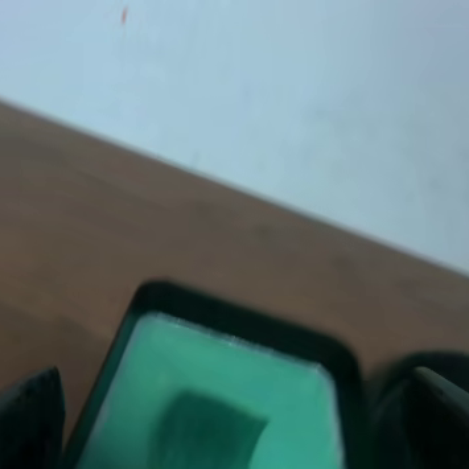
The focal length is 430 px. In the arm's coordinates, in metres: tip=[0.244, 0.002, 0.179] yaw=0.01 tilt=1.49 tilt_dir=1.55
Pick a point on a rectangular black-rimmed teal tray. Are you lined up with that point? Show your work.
Rectangular black-rimmed teal tray: at (245, 363)
Where the gripper would land if lowered straight down: below the picture
Gap right in the picture: about 0.073 m
Gap up in the picture: about 0.181 m
Picture right, in the arm's axes = (cos(yaw), sin(yaw)) = (cos(0.01), sin(0.01)) = (1.000, 0.010)
Picture up, in the arm's axes = (-sin(yaw), cos(yaw)) = (-0.010, 1.000)
Move = gap right * picture right + gap up * picture up = 0.073 * (1.000, 0.010) + 0.181 * (-0.010, 1.000) = (0.071, 0.182) m
New position = tip + move = (0.244, 0.002) + (0.071, 0.182) = (0.315, 0.184) m
Distance to move = sqrt(0.071^2 + 0.182^2) = 0.195 m
Lined up (within 0.02 m)? 0.195 >= 0.02, so no
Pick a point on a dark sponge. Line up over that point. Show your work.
Dark sponge: at (206, 423)
Where the gripper would land if lowered straight down: below the picture
Gap right in the picture: about 0.039 m
Gap up in the picture: about 0.107 m
Picture right, in the arm's axes = (cos(yaw), sin(yaw)) = (cos(0.01), sin(0.01)) = (1.000, 0.010)
Picture up, in the arm's axes = (-sin(yaw), cos(yaw)) = (-0.010, 1.000)
Move = gap right * picture right + gap up * picture up = 0.039 * (1.000, 0.010) + 0.107 * (-0.010, 1.000) = (0.038, 0.107) m
New position = tip + move = (0.244, 0.002) + (0.038, 0.107) = (0.282, 0.109) m
Distance to move = sqrt(0.038^2 + 0.107^2) = 0.114 m
Lined up to begin with (within 0.02 m)? 0.114 >= 0.02, so no
